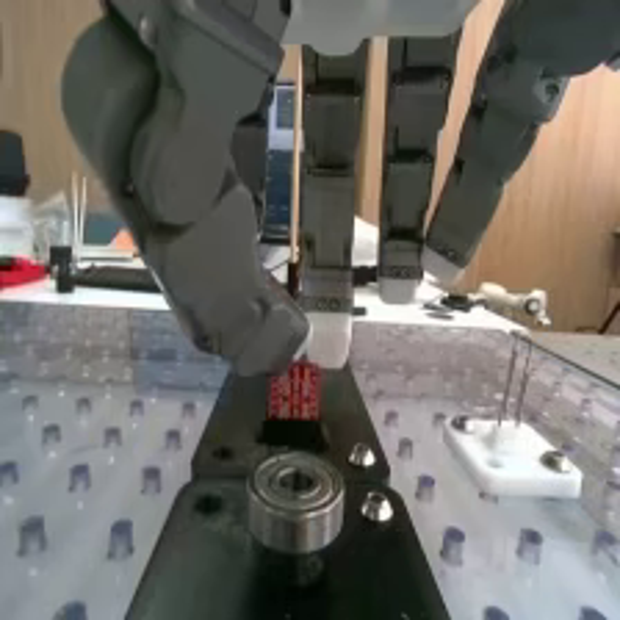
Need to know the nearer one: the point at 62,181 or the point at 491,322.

The point at 491,322.

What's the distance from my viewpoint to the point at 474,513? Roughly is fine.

128 mm.

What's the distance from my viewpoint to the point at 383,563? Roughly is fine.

94 mm.

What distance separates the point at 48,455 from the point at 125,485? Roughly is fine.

38 mm.

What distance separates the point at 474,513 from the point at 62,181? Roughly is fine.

3157 mm.

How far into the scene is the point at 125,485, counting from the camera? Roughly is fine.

130 mm.

